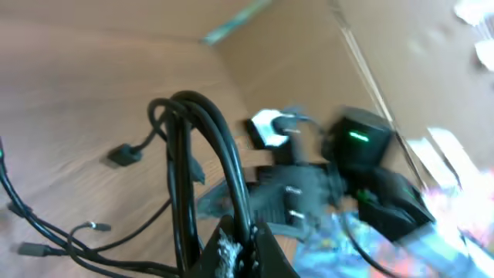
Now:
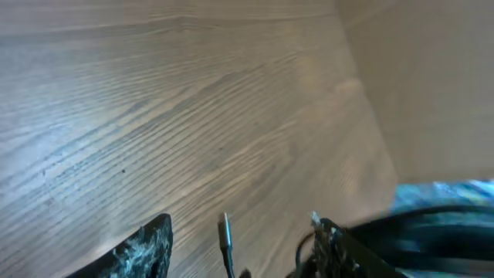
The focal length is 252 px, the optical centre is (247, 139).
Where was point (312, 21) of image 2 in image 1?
[206, 91]
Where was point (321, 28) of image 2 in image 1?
[215, 96]
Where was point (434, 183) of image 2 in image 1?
[332, 215]
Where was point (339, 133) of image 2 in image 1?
hidden
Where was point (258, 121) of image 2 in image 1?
[149, 186]
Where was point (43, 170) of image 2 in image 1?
out of view
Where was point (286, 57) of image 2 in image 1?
hidden
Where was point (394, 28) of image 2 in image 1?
[276, 93]
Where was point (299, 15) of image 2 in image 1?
[193, 87]
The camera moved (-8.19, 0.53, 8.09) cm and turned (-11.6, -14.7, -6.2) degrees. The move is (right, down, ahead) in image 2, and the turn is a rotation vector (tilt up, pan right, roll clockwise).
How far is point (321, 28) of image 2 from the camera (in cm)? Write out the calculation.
Match in image 1: (215, 96)
Lens distortion: small
With the camera's turn undone = (215, 96) rotated by (11.6, 14.7, 6.2) degrees = (288, 41)
Disparity in x = 288 - 321 = -33 px
Pixels from centre = 288 - 247 = 41 px
Depth = (focal length * move right - pixels from centre * move ahead) / disparity = (252 * (-8.19) - 41 * 8.09) / (-33) = (-2063.88 - 331.69) / (-33) = -2395.57 / (-33) = 72.6 cm
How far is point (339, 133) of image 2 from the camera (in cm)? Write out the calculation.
Match in image 1: hidden, so can't triangulate
Depth: about 65.5 cm
